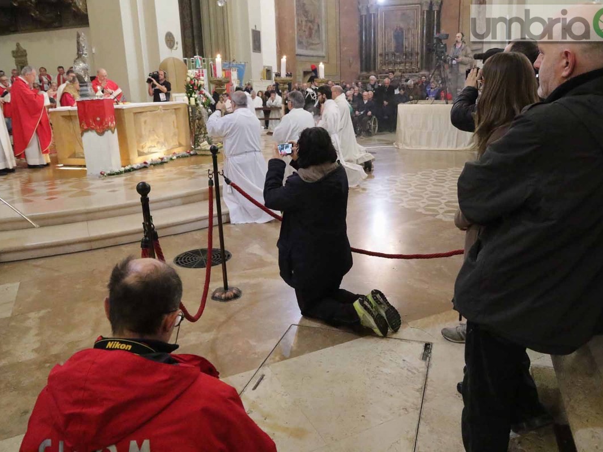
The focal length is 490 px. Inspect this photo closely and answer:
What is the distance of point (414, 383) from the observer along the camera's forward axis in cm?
280

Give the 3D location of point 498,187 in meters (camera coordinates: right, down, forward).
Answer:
(0.63, -0.12, 1.54)

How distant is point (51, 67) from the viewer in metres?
15.0

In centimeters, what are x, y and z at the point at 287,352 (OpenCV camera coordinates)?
(-9, 84, 324)

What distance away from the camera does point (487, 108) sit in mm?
2378

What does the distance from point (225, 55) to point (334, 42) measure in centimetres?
624

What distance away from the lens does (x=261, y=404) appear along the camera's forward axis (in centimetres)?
268

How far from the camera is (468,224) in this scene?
2.32m

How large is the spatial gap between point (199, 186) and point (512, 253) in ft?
20.3

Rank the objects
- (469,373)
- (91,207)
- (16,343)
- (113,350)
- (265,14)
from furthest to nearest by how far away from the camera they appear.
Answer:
(265,14) → (91,207) → (16,343) → (469,373) → (113,350)

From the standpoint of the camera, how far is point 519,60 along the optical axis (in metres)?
2.28

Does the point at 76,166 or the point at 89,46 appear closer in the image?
the point at 76,166

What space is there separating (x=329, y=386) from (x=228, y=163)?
4.62 meters

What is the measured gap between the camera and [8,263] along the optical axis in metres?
5.23

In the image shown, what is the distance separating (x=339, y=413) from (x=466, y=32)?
19710mm

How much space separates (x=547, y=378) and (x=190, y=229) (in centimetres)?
463

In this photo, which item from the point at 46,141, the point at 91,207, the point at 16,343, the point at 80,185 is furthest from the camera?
the point at 46,141

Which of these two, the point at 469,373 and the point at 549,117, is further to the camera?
the point at 469,373

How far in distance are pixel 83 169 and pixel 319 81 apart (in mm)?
5247

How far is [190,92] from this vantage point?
9913mm

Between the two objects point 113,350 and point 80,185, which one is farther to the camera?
point 80,185

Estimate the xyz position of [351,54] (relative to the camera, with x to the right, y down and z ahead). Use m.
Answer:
(2.24, -7.70, 21.77)

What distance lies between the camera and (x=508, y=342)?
5.74ft
